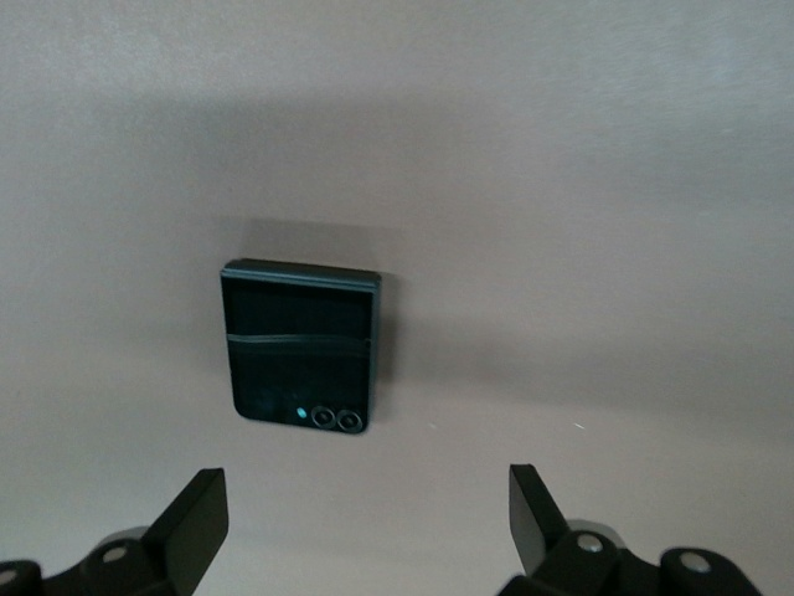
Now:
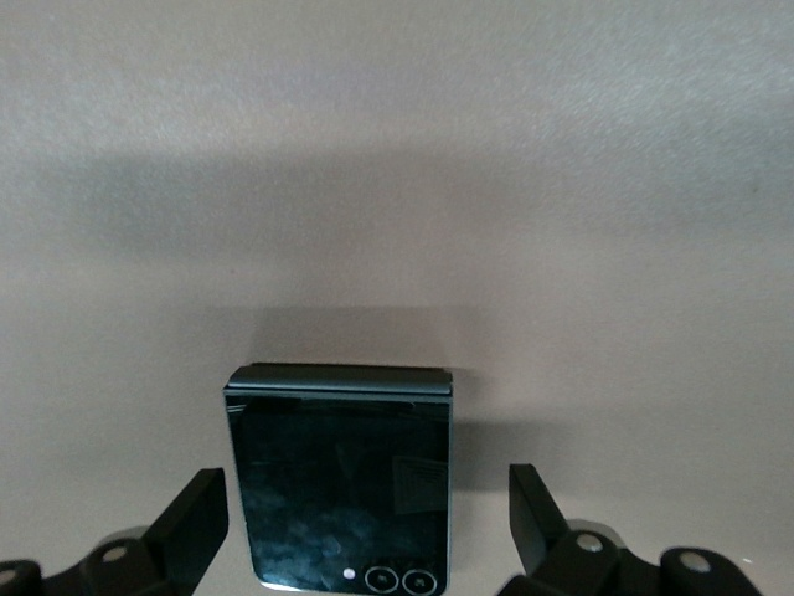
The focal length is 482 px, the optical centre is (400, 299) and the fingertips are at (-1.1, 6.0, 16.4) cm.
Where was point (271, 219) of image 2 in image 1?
[261, 153]
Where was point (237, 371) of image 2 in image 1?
[230, 262]
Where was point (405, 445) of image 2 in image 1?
[342, 320]
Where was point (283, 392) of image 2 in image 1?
[264, 278]
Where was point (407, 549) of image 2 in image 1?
[341, 396]
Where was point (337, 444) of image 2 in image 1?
[298, 318]
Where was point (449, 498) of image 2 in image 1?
[372, 366]
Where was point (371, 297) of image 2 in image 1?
[329, 216]
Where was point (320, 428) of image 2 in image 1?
[288, 306]
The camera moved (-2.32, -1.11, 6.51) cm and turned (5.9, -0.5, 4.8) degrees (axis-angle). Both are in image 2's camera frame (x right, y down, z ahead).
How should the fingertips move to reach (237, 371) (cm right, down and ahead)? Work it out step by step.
Match in image 1: (230, 262)
Lens distortion: small
With the camera's turn undone = (230, 262) rotated by (-5.9, 0.5, -4.8) degrees = (234, 326)
Disparity in y = 326 - 371 = -45 px
Pixels from centre = 326 - 299 = 27 px
Depth = (focal length * move down - pixels from centre * move ahead) / disparity = (482 * (-1.11) - 27 * 6.51) / (-45) = (-535.02 - 175.77) / (-45) = -710.79 / (-45) = 15.8 cm
Right of the camera = (x - centre x) * depth / focal length = (237 - 400) * 15.8 / 482 = -5.3 cm
Down from the camera = (y - centre y) * depth / focal length = (371 - 299) * 15.8 / 482 = 2.4 cm
Offset = (right, down, depth) - fingertips = (-5.3, 2.4, 15.8) - (-1.1, 6.0, 16.4) = (-4.2, -3.6, -0.6) cm
Between the fingers? no
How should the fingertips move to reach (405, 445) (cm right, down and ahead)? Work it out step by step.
Match in image 1: (342, 320)
Lens distortion: small
With the camera's turn undone = (342, 320) rotated by (-5.9, 0.5, -4.8) degrees = (350, 375)
Disparity in y = 375 - 445 = -70 px
Pixels from centre = 375 - 299 = 76 px
Depth = (focal length * move down - pixels from centre * move ahead) / disparity = (482 * (-1.11) - 76 * 6.51) / (-70) = (-535.02 - 494.76) / (-70) = -1029.78 / (-70) = 14.7 cm
Right of the camera = (x - centre x) * depth / focal length = (405 - 400) * 14.7 / 482 = 0.2 cm
Down from the camera = (y - centre y) * depth / focal length = (445 - 299) * 14.7 / 482 = 4.5 cm
Offset = (right, down, depth) - fingertips = (0.2, 4.5, 14.7) - (-1.1, 6.0, 16.4) = (1.3, -1.5, -1.7) cm
Between the fingers? maybe
